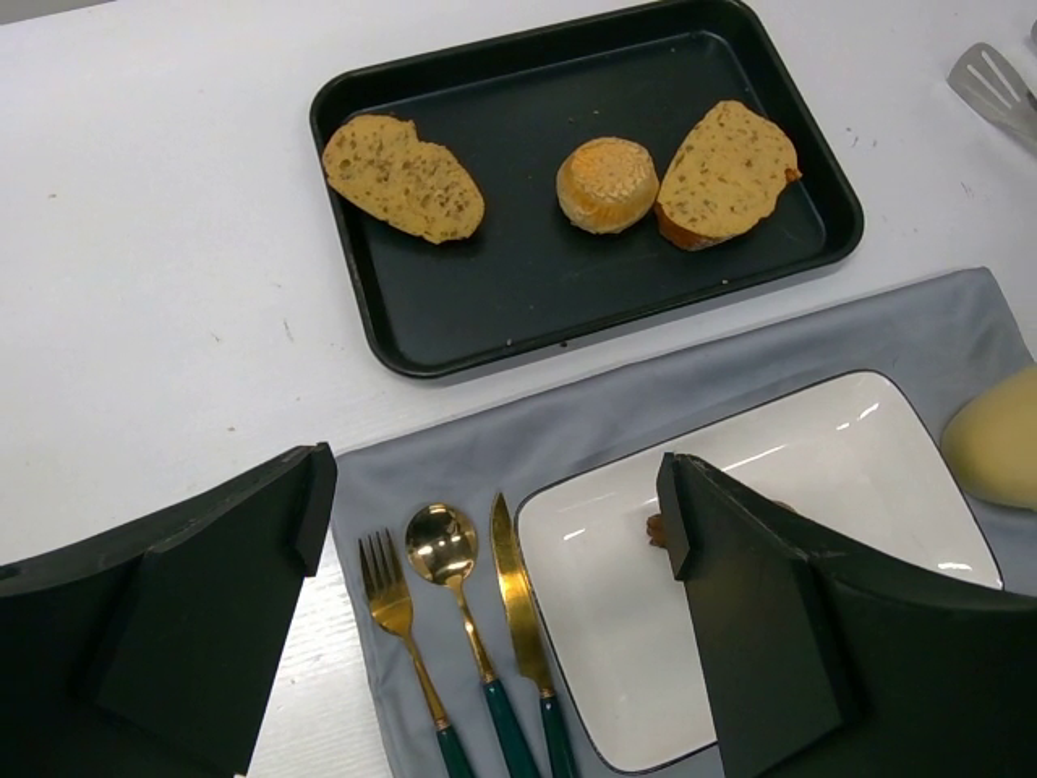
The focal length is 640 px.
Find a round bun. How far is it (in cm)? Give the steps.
Location: (608, 182)
Opposite edges: (557, 198), (655, 173)
Apparent size = √((655 − 557)² + (198 − 173)²) = 101 px
True size ≈ 6.5 cm
Distance = focal length × true size / apparent size = 640 × 6.5 / 101 = 41.2 cm
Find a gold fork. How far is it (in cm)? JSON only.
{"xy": [389, 608], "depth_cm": 36.0}
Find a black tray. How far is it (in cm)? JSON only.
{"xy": [535, 308], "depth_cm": 42.2}
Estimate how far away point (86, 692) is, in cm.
7.1
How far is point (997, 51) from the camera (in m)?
0.50
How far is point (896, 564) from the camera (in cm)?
8.4
